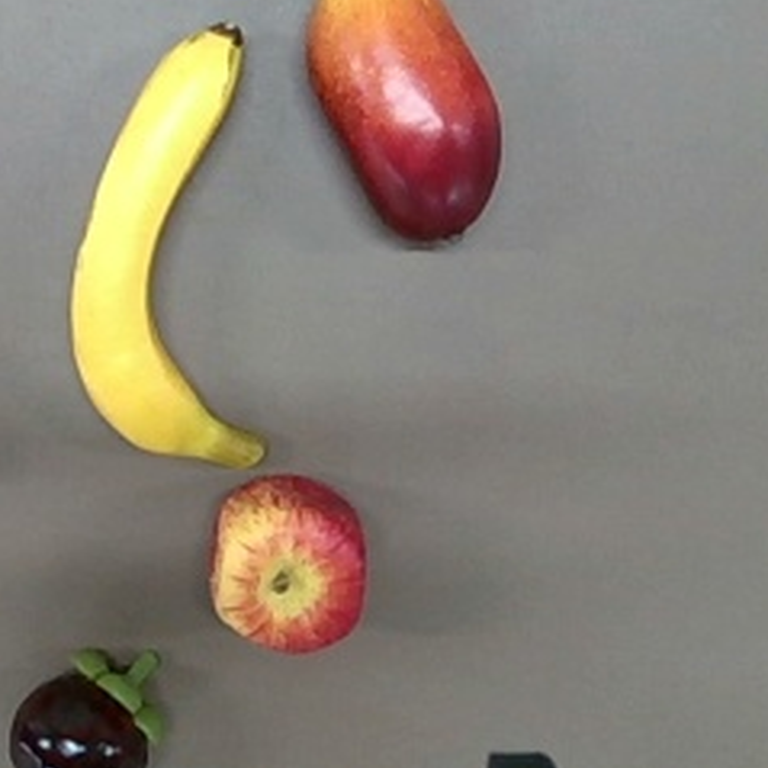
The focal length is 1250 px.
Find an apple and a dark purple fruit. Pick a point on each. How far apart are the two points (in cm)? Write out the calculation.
Apple: pixel (294, 544), depth ≈ 50.2 cm
Dark purple fruit: pixel (85, 727), depth ≈ 53.1 cm
Offset across the image ≈ 12.1 cm
Depth offset = 53.1 - 50.2 = 2.9 cm
Distance = √(offset across the image² + depth offset²) = √(12.1² + 2.9²) = 12.4 cm
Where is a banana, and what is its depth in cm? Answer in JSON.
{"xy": [136, 384], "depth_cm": 52.7}
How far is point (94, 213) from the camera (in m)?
0.52
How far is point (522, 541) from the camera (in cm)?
56.4
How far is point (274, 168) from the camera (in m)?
0.55
